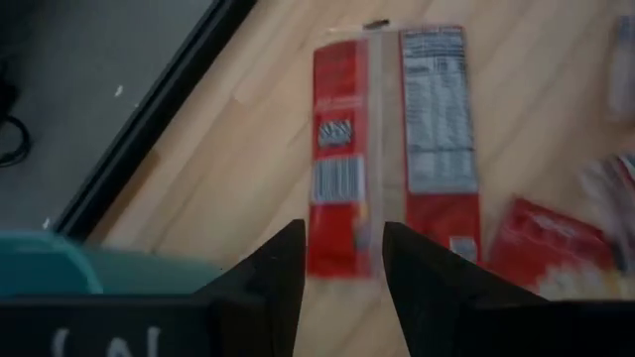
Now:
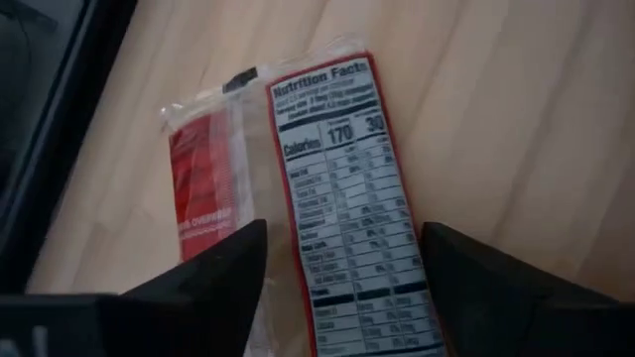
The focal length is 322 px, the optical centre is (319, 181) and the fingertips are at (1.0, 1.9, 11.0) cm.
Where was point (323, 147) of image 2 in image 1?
[431, 72]
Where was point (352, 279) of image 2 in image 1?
[434, 141]
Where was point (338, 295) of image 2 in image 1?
[425, 148]
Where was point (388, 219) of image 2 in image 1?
[459, 114]
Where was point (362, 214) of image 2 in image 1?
[446, 110]
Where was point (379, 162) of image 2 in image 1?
[460, 86]
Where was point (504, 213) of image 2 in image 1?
[515, 128]
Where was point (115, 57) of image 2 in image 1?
out of view
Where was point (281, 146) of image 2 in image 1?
[403, 67]
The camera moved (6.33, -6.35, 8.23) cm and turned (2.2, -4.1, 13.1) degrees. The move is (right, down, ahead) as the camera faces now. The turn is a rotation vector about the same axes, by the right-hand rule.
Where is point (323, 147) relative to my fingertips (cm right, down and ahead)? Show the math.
In image 1: (431, 72)
Lens distortion: small
Corrected for the turn = (431, 72) rotated by (-2.2, 4.1, -13.1) degrees = (429, 58)
Disparity in x = 429 - 323 = 106 px
Pixels from centre = 429 - 319 = 110 px
Depth = (focal length * move right - pixels from centre * move ahead) / disparity = (322 * 6.33 - 110 * 8.23) / 106 = (2038.26 - 905.3) / 106 = 1132.96 / 106 = 10.7 cm
Right of the camera = (x - centre x) * depth / focal length = (323 - 319) * 10.7 / 322 = 0.1 cm
Down from the camera = (y - centre y) * depth / focal length = (147 - 181) * 10.7 / 322 = -1.1 cm
From the fingertips = (right, down, depth) - fingertips = (0.1, -1.1, 10.7) - (1.0, 1.9, 11.0) = (-0.9, -3.0, -0.3) cm
Would closing now pinch that exact spot? no
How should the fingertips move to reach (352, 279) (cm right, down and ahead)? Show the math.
In image 1: (434, 141)
Lens distortion: small
Corrected for the turn = (434, 141) rotated by (-2.2, 4.1, -13.1) degrees = (449, 124)
Disparity in y = 124 - 279 = -155 px
Pixels from centre = 124 - 181 = -57 px
Depth = (focal length * move down - pixels from centre * move ahead) / disparity = (322 * (-6.35) - (-57) * 8.23) / (-155) = (-2044.7 - (-469.11)) / (-155) = -1575.59 / (-155) = 10.2 cm
Right of the camera = (x - centre x) * depth / focal length = (352 - 319) * 10.2 / 322 = 1.0 cm
Down from the camera = (y - centre y) * depth / focal length = (279 - 181) * 10.2 / 322 = 3.1 cm
From the fingertips = (right, down, depth) - fingertips = (1.0, 3.1, 10.2) - (1.0, 1.9, 11.0) = (0.0, 1.2, -0.8) cm
Would closing now pinch that exact spot? yes
